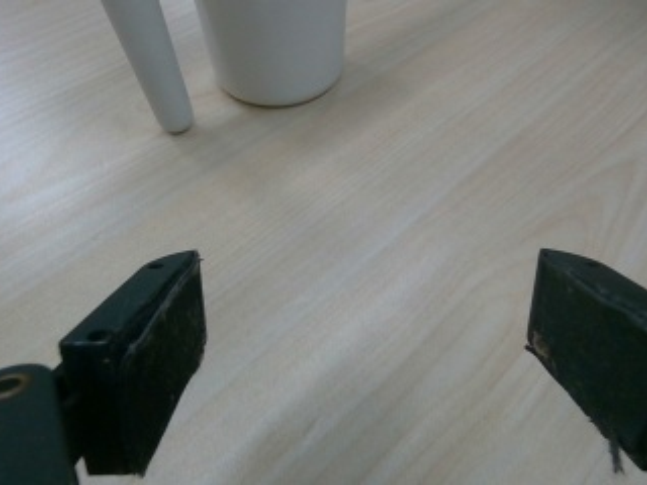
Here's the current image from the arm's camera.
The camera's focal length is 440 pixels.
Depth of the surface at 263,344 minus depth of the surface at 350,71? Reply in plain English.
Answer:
Around -0.097 metres, I think.
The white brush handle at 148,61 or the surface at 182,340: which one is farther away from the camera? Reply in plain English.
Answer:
I think the white brush handle at 148,61.
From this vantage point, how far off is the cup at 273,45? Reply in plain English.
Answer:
It's about 0.203 metres away.
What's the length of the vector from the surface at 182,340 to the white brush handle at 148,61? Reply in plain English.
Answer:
I get 0.140 metres.
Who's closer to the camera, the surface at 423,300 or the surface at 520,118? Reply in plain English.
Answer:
It looks like the surface at 423,300 is nearer.
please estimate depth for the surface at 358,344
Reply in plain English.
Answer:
Around 0.150 metres.
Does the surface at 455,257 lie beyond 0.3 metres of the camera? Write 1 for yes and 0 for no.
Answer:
0
